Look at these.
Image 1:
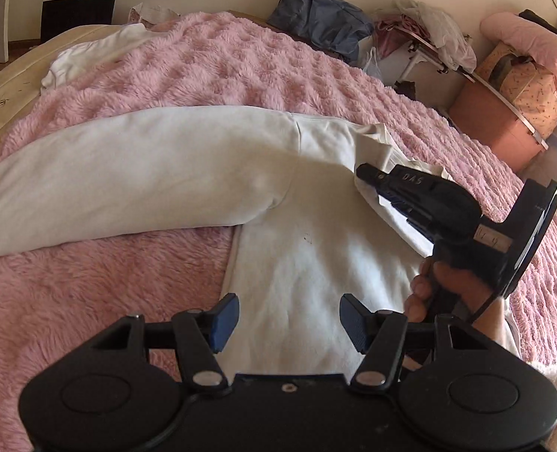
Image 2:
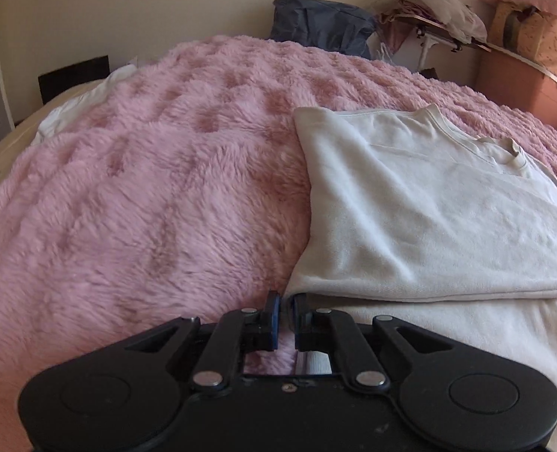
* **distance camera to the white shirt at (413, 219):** 0.184 meters.
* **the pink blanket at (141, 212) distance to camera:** 0.172 meters.
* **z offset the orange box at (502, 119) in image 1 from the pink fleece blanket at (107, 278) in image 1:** 0.844 meters.
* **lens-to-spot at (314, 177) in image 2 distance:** 0.203 meters.
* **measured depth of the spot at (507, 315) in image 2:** 0.133 meters.
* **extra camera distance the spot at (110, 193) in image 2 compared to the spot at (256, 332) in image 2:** 0.086 meters.
